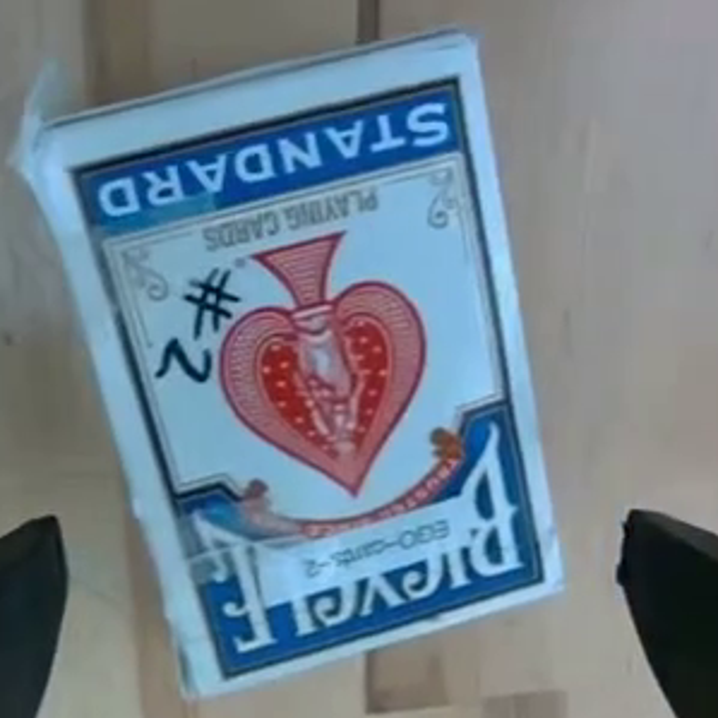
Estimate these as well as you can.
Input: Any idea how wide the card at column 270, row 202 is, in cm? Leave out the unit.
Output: 6.8
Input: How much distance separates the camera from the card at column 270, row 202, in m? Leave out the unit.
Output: 0.116
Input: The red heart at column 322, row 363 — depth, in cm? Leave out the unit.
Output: 12.3
